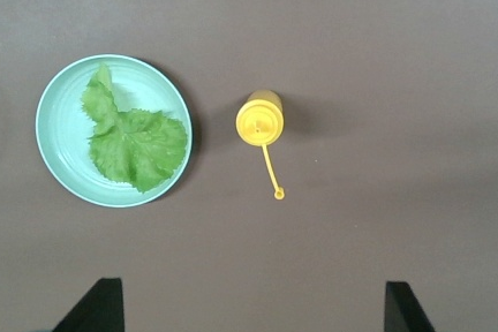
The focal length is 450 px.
Question: Is it untrue that the yellow squeeze bottle @ (259,120) is not right of the lettuce @ (137,144)?
A: yes
B: no
Answer: A

Question: Which direction, right or left, would the lettuce @ (137,144) need to go to end up on the other side of the yellow squeeze bottle @ (259,120) as seen by the camera?
A: left
B: right
Answer: B

